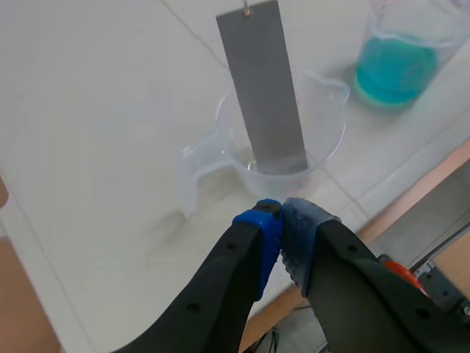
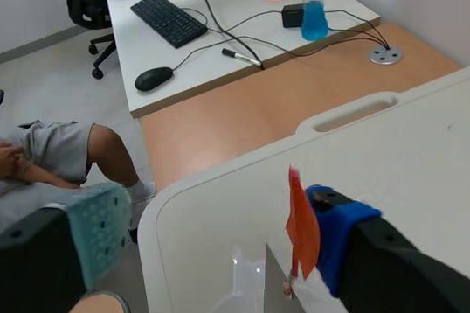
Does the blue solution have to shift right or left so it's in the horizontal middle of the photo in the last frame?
left
